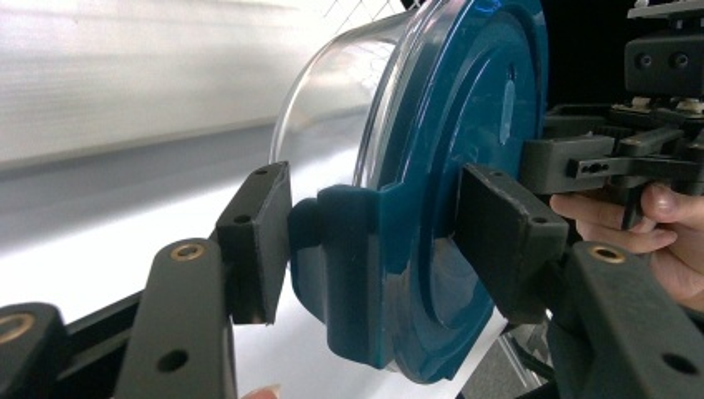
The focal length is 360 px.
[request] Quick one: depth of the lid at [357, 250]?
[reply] 9.2 centimetres
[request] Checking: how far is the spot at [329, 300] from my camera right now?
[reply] 10.0 centimetres
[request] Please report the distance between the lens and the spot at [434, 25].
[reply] 9.6 centimetres
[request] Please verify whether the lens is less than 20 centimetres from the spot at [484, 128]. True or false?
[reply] True
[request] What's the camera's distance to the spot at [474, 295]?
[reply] 15.9 centimetres
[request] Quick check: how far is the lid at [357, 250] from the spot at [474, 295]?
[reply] 9.0 centimetres
